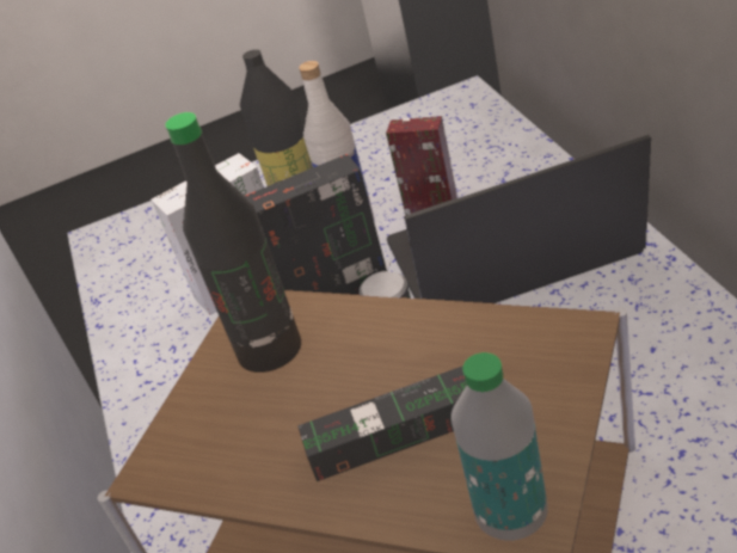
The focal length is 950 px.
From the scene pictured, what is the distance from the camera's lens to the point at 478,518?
0.83 metres

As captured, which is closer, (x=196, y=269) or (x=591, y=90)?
(x=196, y=269)

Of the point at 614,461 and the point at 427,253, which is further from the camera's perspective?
the point at 427,253

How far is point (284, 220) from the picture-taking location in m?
1.22

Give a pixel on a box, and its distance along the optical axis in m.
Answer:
(382,424), 0.906 m

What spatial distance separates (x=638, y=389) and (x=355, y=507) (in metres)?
0.48

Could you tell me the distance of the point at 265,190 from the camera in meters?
1.23

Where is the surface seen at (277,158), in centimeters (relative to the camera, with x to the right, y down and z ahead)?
(-14.8, -19.3, 156.1)

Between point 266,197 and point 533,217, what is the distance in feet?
1.18

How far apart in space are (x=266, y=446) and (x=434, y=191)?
0.69 m

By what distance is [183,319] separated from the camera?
1.52m

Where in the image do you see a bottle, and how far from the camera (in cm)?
(499, 452), 75.0 cm

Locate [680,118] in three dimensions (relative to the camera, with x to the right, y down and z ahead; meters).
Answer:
(0.442, -0.224, 1.351)

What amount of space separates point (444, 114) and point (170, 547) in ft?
3.30

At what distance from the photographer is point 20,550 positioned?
44.78 inches

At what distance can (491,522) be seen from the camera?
81.4cm

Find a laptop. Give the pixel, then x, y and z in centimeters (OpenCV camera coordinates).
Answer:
[529, 228], at (22.0, -6.5, 130.3)

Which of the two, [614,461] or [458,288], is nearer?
[614,461]

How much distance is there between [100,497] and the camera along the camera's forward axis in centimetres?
96.5

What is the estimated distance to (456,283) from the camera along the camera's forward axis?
52.67 inches
